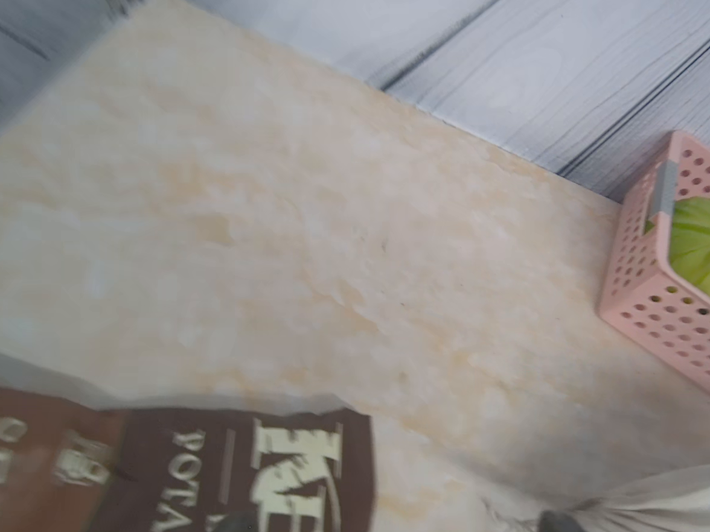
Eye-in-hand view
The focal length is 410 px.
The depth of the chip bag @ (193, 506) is 18.8 cm.
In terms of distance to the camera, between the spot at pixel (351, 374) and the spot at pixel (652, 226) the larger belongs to the spot at pixel (652, 226).
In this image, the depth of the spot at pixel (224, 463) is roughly 20.4 cm.
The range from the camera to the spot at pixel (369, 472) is 23.5 cm.
